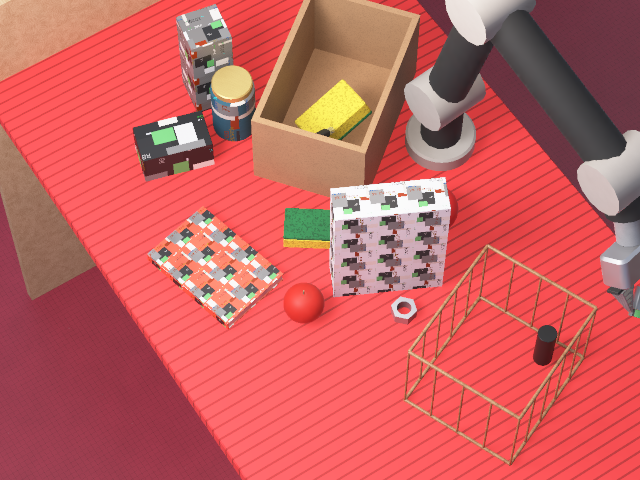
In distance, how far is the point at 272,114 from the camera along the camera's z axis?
3288 millimetres

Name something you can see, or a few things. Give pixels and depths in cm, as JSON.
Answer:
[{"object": "sponge", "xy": [335, 112], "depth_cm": 330.6}, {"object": "box", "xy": [202, 51], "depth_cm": 325.4}]

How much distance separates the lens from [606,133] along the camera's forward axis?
2.932 m

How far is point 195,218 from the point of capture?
3.270m

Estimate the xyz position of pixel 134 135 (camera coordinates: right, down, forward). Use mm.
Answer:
(-319, -180, 3306)

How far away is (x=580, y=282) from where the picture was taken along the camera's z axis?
3231 mm

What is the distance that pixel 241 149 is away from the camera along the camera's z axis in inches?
132.49

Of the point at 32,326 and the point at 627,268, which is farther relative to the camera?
the point at 32,326

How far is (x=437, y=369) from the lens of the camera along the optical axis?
9.686 feet

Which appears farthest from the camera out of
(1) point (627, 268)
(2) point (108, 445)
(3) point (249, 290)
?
(2) point (108, 445)

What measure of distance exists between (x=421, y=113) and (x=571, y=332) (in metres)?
0.444

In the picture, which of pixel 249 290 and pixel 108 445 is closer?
pixel 249 290

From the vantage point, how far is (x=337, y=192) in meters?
3.024

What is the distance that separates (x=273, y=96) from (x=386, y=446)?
0.628 m

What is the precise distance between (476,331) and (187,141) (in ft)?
1.945

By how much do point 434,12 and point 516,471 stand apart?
66.19 inches

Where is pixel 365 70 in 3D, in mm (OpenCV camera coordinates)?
(82, -304, 3447)

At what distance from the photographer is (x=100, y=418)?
395.1cm
